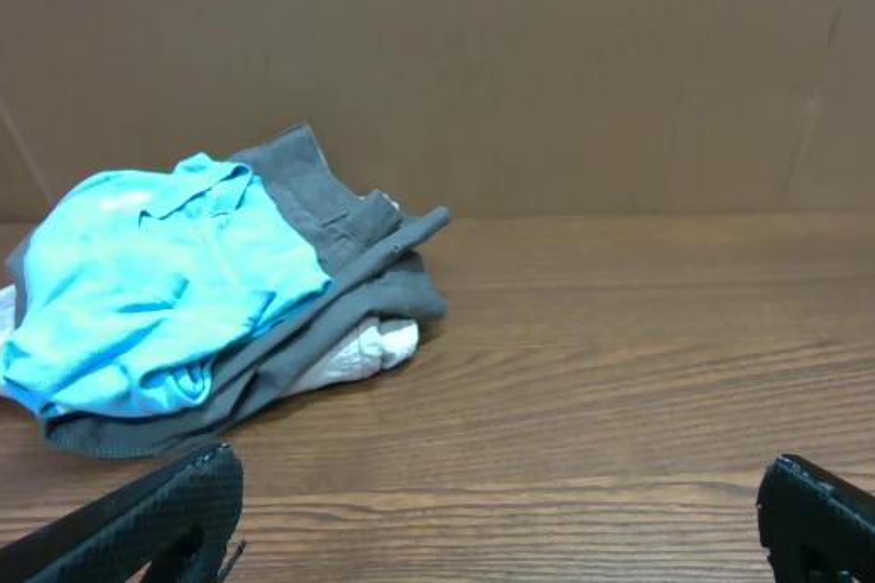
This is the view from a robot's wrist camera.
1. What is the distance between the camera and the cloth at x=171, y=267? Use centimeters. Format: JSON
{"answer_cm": 33.3}
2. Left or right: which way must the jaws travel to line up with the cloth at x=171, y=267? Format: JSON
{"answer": "left"}
